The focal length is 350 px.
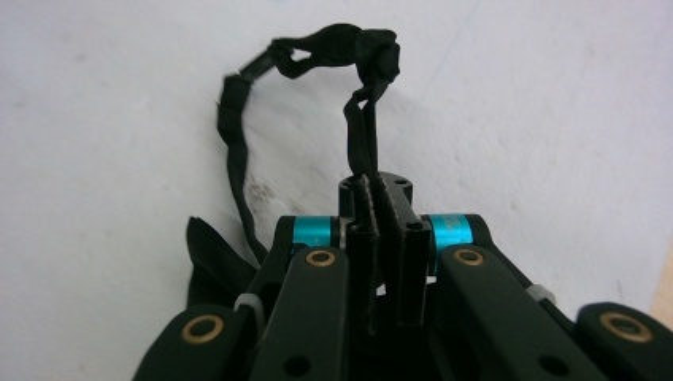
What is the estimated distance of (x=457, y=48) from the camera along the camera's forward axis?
0.562 feet

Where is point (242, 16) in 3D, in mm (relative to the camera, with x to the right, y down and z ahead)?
(-47, -87, 172)

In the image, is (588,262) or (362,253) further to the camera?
(588,262)

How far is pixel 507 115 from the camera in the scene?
16.1 cm

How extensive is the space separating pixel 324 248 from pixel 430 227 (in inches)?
0.98

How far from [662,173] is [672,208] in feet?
0.053

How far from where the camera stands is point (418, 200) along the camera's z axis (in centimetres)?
14.8

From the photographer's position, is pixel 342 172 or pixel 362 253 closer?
pixel 362 253

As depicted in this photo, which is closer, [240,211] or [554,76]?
[240,211]

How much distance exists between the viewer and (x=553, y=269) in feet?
0.463

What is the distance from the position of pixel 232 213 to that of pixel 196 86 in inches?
2.53

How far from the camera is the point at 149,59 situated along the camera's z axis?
163 mm

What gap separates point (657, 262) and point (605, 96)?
0.079 meters

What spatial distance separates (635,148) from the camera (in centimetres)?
15.8

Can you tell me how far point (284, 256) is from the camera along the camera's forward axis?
0.081 meters

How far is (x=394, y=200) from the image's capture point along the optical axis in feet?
0.302

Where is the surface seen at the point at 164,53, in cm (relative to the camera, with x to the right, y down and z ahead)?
(-8.2, -6.6, 16.5)

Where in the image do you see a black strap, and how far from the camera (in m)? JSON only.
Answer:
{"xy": [318, 48], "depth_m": 0.138}
